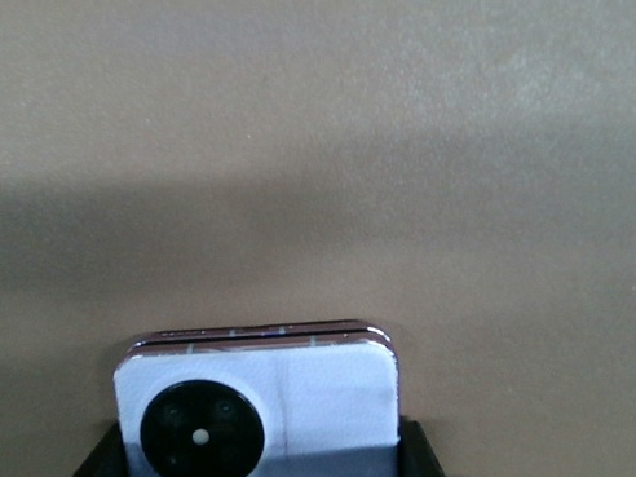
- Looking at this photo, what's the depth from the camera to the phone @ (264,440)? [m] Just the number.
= 0.125
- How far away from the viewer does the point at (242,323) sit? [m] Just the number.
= 0.136
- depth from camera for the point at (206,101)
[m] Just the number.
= 0.126
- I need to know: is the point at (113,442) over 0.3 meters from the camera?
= No
